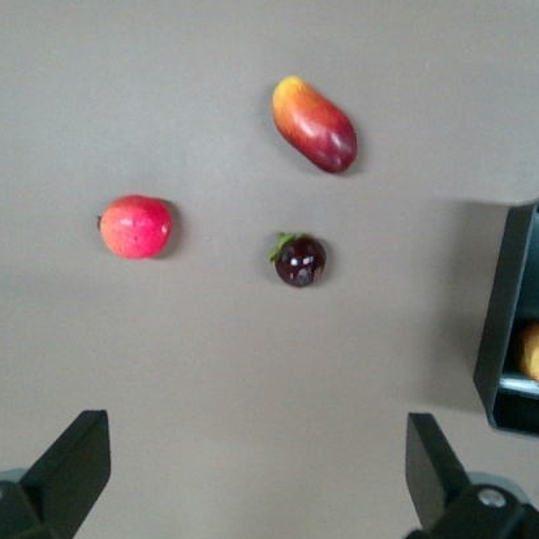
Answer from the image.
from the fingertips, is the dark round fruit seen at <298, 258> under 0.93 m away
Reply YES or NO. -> YES
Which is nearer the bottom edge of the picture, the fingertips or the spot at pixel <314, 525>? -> the spot at pixel <314, 525>
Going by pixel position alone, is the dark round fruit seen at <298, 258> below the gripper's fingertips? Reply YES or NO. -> NO
